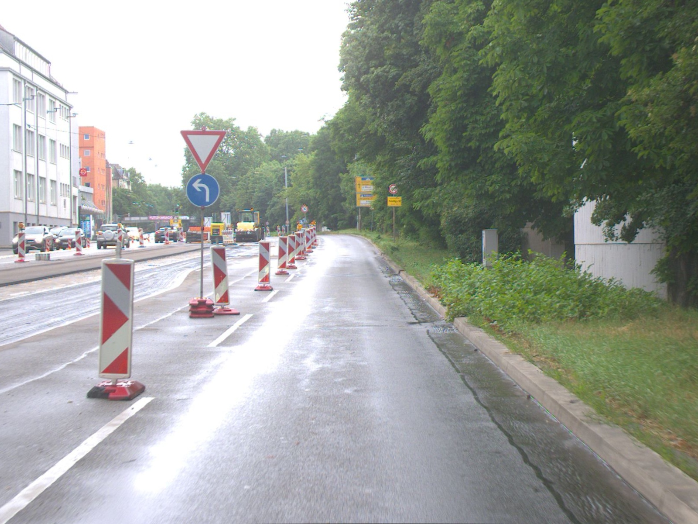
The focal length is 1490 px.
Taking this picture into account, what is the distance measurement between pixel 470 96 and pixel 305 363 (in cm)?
2409

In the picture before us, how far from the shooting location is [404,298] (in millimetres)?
32548

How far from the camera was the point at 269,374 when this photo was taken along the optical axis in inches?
612

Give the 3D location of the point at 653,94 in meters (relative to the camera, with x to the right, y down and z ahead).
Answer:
(4.10, -2.24, 20.10)

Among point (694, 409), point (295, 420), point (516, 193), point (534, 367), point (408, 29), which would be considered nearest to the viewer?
point (694, 409)

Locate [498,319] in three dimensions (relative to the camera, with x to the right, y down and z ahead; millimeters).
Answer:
(2224, 850, 22141)

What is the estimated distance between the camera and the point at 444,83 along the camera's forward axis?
4587cm

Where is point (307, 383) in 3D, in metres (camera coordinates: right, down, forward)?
(-0.42, 1.20, 14.95)

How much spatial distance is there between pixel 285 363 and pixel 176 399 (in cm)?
374

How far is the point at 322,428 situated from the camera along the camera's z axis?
11.6 m

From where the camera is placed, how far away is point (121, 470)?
952 cm

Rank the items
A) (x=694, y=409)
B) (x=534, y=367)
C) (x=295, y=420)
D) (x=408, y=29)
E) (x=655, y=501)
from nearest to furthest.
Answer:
(x=655, y=501) → (x=694, y=409) → (x=295, y=420) → (x=534, y=367) → (x=408, y=29)

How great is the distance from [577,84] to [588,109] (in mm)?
1153

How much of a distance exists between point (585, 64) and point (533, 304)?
526 centimetres

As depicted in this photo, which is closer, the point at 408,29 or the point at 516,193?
the point at 516,193

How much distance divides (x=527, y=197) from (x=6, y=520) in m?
32.5

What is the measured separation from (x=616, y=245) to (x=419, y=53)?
57.5 ft

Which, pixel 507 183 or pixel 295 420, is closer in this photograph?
pixel 295 420

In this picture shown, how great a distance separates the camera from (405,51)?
5021 centimetres

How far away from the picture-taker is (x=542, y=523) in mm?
7857

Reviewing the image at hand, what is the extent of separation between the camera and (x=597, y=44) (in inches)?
942

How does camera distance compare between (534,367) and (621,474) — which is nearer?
(621,474)

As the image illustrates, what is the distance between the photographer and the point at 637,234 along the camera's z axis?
31522mm
